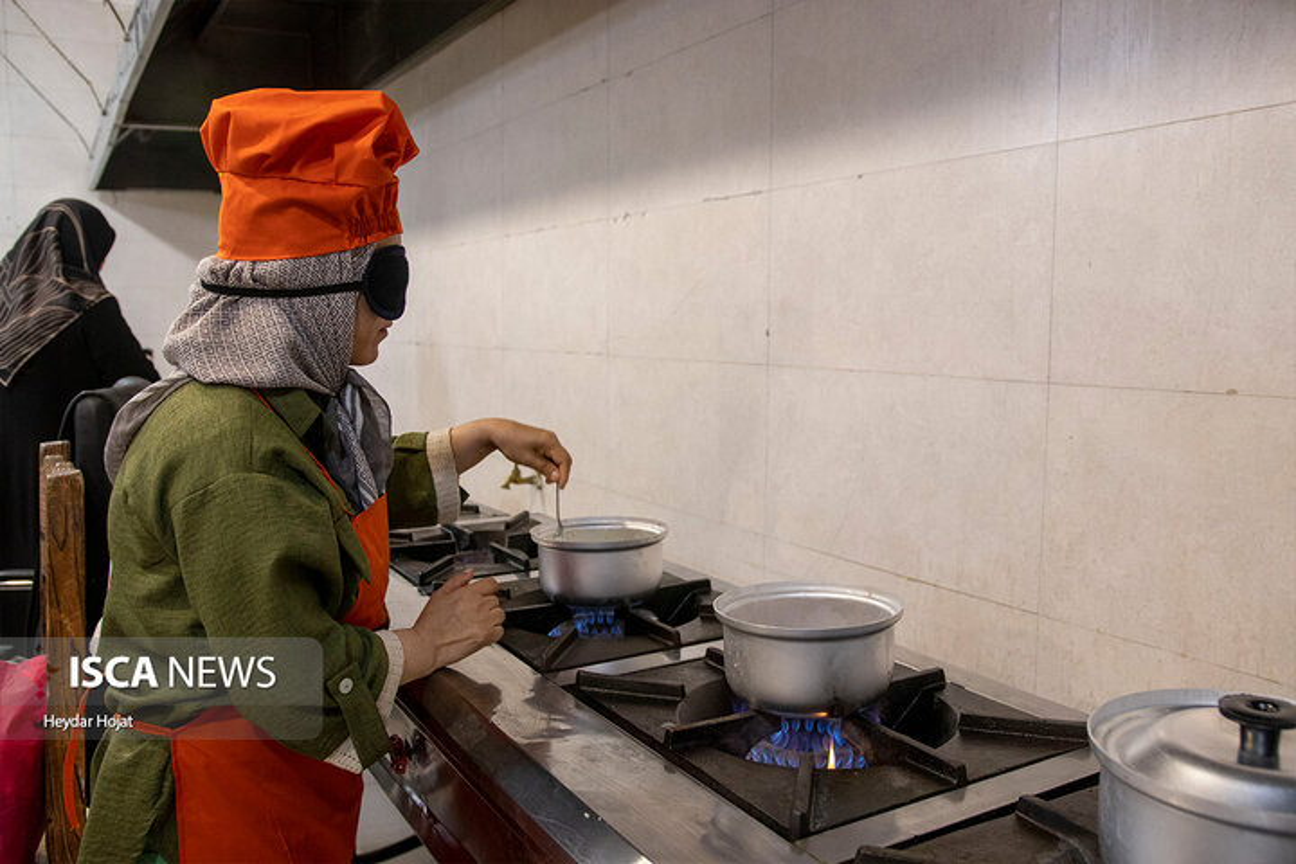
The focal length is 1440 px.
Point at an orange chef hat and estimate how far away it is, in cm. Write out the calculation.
Location: (305, 170)
Endpoints: (222, 184), (416, 152)
Size in the image = √((416 - 222)² + (184 - 152)²) = 197 px
True size ≈ 24.0 cm
Distance from the camera = focal length · true size / size in the image = 1440 · 24.0 / 197 = 175.4 cm
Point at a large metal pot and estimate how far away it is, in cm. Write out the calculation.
Location: (807, 647)
Endpoints: (726, 643), (891, 648)
Size in the image = √((891 - 726)² + (648 - 643)²) = 165 px
True size ≈ 19.4 cm
Distance from the camera = focal length · true size / size in the image = 1440 · 19.4 / 165 = 169.3 cm
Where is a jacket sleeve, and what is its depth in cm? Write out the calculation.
Location: (283, 596)
Endpoints: (218, 481), (369, 762)
Size in the image = √((369 - 218)² + (762 - 481)²) = 319 px
True size ≈ 36.4 cm
Distance from the camera = focal length · true size / size in the image = 1440 · 36.4 / 319 = 164.3 cm
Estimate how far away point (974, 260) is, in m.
1.979
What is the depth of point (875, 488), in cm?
217.5
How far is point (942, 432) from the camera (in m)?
2.049
